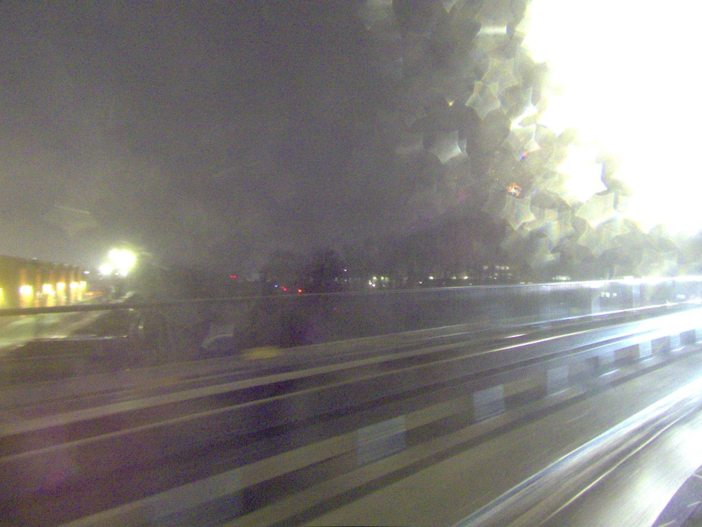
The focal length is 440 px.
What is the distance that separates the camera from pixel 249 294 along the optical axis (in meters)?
5.49

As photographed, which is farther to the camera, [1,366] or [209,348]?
[209,348]

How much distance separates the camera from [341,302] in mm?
6289

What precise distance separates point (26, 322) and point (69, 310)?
1.15 ft

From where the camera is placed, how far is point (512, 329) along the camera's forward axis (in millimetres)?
9457

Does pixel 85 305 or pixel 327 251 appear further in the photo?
pixel 327 251

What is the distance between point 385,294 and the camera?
703cm

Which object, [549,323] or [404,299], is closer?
[404,299]

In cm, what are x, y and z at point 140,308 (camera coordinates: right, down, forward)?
(-228, 46, 476)

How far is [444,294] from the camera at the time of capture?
309 inches

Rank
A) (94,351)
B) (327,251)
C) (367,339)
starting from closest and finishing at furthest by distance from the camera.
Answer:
(94,351) < (327,251) < (367,339)

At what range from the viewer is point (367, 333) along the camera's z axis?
73.8m

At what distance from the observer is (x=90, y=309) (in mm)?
4435

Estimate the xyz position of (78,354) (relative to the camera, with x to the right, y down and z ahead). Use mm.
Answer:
(-22791, 7313, 36772)

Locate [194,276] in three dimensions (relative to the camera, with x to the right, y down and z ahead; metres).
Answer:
(-21.59, 1.71, 60.52)

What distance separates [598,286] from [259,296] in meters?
9.65

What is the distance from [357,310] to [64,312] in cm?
374

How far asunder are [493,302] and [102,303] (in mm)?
6843

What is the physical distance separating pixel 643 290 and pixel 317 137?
47.3 feet

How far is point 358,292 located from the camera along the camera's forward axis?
21.5 feet

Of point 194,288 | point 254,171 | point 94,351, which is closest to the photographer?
point 254,171

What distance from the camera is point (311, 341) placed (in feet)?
213

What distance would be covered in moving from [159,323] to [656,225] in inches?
617
